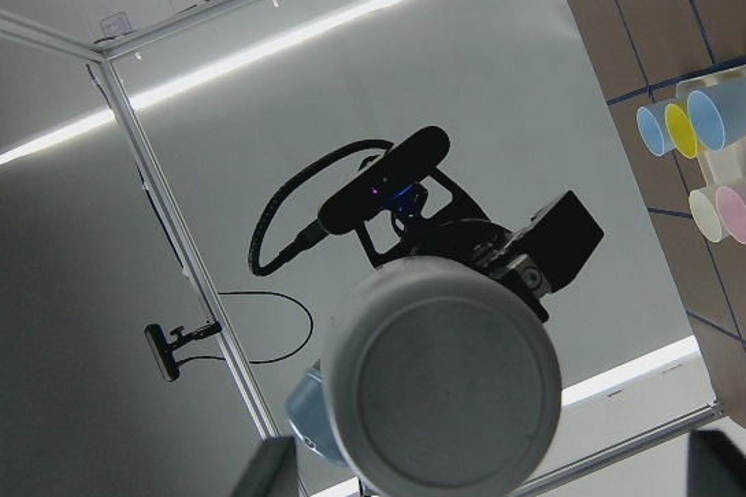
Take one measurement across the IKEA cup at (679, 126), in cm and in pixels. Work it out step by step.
Actual span ≈ 7.4 cm
Opposite edges: (669, 106), (694, 156)
Apparent span = √((694 − 669)² + (156 − 106)²) = 56 px
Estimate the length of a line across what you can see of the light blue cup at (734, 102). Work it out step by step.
Actual span ≈ 6.4 cm
Opposite edges: (728, 82), (745, 134)
Apparent span = √((745 − 728)² + (134 − 82)²) = 55 px
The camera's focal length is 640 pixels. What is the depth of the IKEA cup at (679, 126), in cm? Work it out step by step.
Distance = focal length × actual span / apparent span = 640 × 7.4 / 56 = 84.6 cm
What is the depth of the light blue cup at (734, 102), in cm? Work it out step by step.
Distance = focal length × actual span / apparent span = 640 × 6.4 / 55 = 74.5 cm
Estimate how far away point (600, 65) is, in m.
1.267
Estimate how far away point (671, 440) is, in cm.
140.9
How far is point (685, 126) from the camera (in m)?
0.829
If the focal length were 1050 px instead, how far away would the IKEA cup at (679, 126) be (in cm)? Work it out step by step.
Distance = focal length × actual span / apparent span = 1050 × 7.4 / 56 = 138.8 cm
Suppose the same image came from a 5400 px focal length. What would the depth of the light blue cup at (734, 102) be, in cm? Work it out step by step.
Distance = focal length × actual span / apparent span = 5400 × 6.4 / 55 = 628.4 cm
